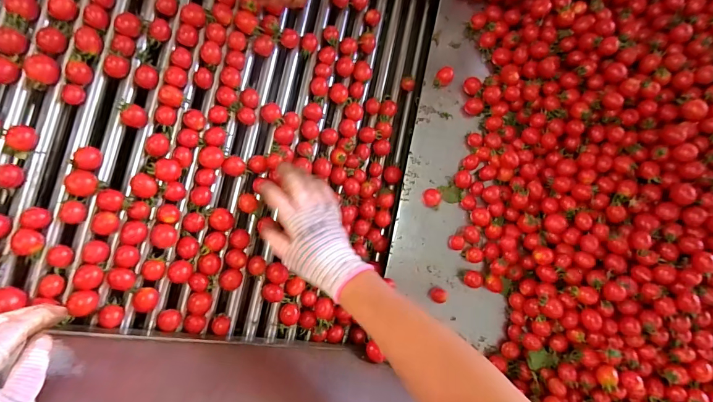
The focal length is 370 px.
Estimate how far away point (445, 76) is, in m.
0.608
